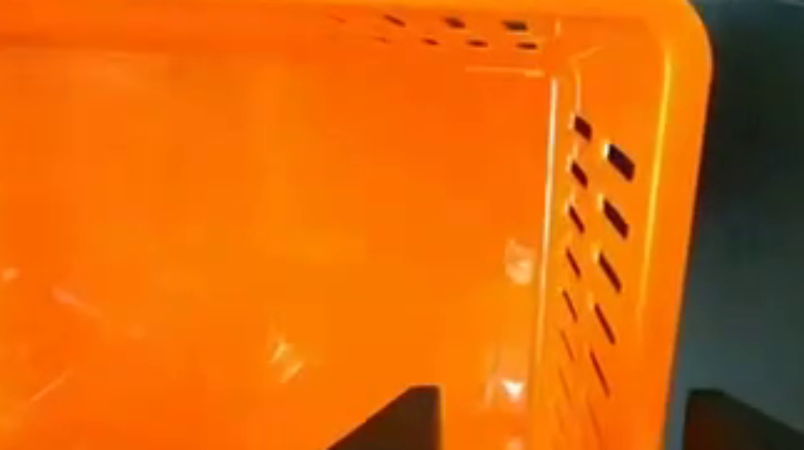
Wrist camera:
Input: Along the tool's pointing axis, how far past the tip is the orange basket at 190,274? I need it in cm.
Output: 5.0cm
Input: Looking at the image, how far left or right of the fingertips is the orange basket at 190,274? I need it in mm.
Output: left by 69mm
